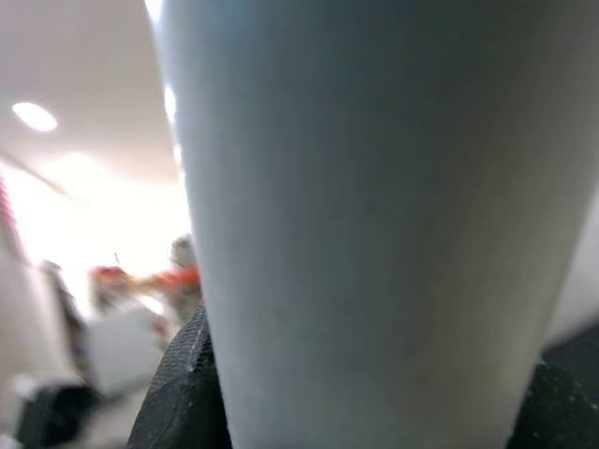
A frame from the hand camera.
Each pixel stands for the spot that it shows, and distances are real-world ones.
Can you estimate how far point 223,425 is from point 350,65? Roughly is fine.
My estimate is 6 centimeters.
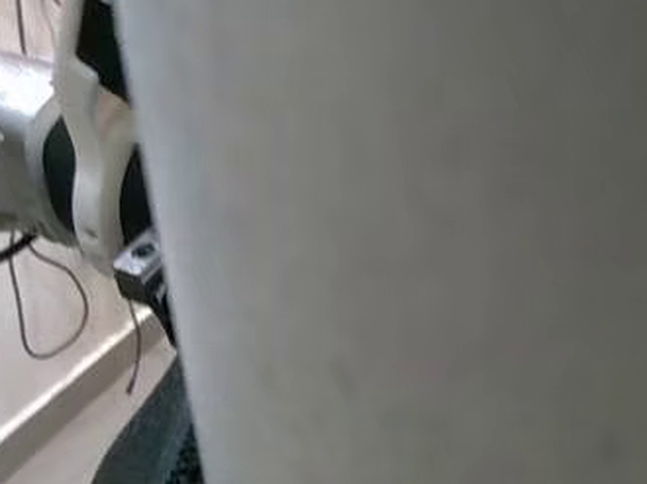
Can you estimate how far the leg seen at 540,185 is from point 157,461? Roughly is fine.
My estimate is 4 centimeters.
